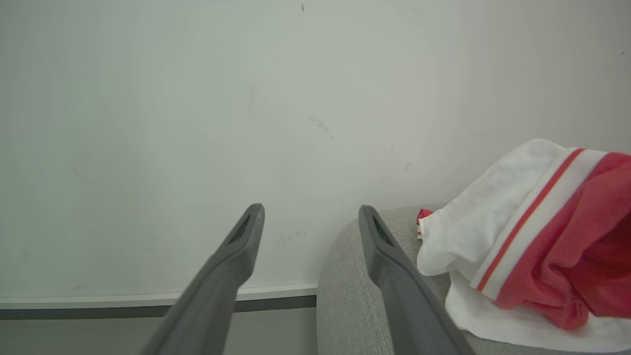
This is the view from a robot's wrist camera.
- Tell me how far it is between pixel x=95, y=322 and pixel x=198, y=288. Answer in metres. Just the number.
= 0.727
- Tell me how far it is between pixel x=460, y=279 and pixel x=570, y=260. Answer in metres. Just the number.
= 0.076
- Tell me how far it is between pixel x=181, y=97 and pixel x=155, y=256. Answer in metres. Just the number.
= 0.331
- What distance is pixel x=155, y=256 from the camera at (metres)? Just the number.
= 0.496
